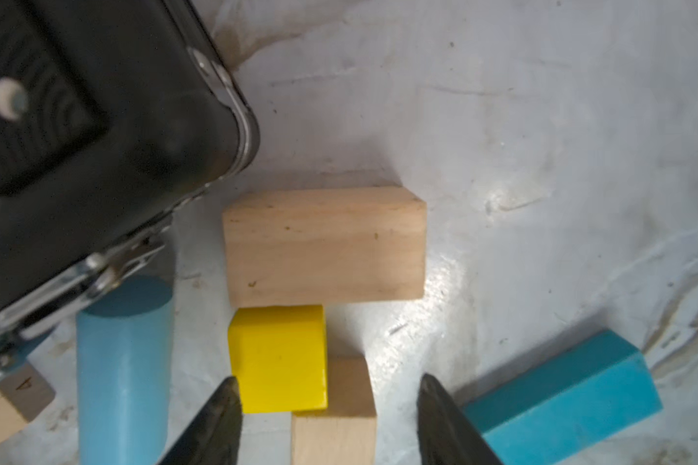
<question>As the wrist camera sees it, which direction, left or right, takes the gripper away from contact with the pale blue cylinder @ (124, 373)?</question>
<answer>right</answer>
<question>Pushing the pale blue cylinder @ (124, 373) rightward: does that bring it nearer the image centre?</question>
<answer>yes</answer>
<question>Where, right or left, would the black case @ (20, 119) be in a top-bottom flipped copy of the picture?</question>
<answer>left</answer>
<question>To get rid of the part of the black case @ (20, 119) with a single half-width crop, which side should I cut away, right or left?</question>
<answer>left</answer>
